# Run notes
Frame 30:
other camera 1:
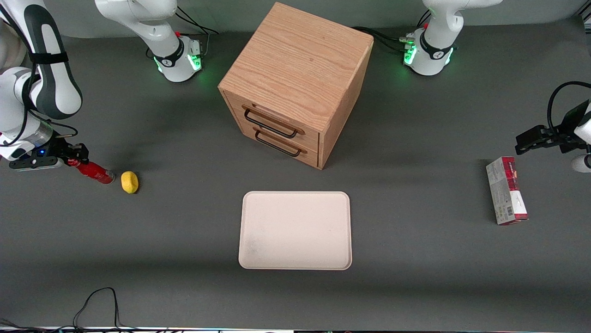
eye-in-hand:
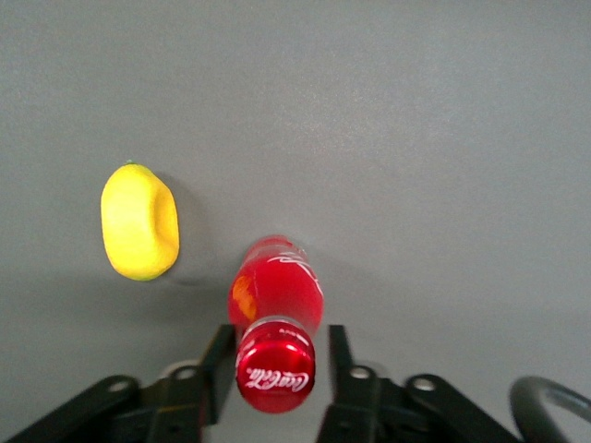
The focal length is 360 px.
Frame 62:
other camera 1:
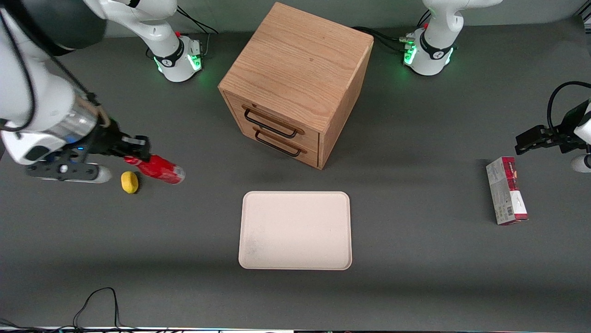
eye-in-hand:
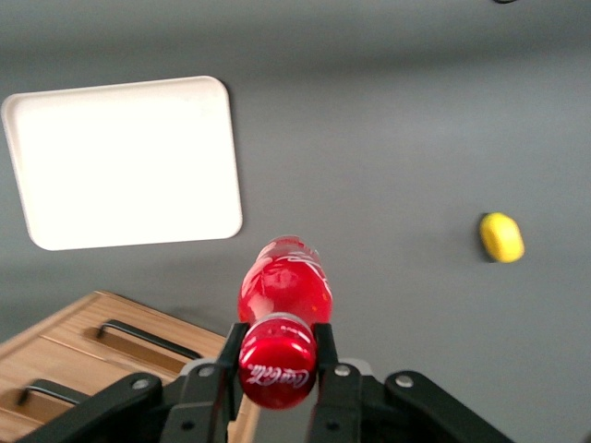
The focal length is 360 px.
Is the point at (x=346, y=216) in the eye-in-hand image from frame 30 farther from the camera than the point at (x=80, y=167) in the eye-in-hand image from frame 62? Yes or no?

no

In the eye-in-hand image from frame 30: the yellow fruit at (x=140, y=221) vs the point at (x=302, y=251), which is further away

point at (x=302, y=251)

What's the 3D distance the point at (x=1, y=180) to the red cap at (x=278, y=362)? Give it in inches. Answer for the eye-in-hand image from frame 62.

28.0

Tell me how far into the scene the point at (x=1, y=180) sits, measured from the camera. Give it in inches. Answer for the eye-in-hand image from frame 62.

23.6

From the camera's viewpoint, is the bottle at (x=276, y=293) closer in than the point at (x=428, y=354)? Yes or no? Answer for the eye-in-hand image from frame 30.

yes

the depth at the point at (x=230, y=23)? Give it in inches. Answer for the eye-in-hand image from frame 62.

21.5

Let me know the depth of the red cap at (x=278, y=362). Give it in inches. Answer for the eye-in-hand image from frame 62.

4.3

